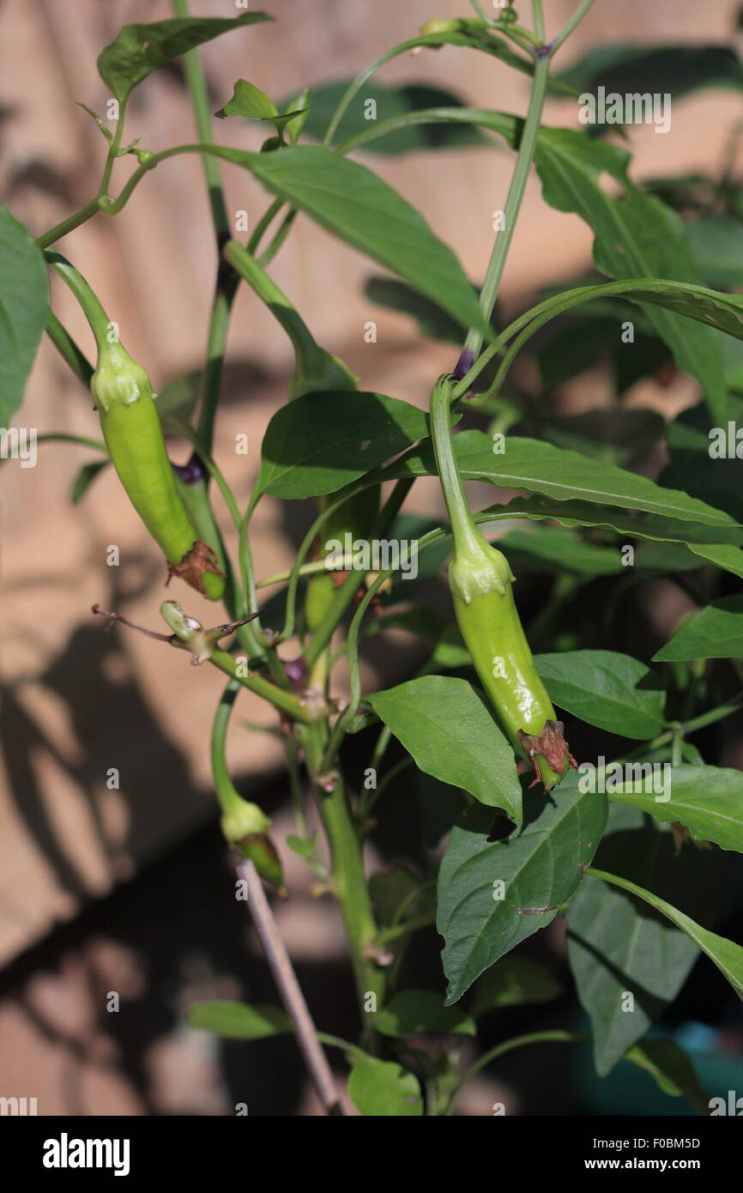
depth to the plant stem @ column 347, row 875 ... 0.390 metres
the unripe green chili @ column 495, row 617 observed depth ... 0.311 metres
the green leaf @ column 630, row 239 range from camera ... 0.377 metres
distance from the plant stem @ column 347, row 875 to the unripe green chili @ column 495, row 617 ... 0.106 metres
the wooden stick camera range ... 0.375 metres
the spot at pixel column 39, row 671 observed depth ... 0.490 metres
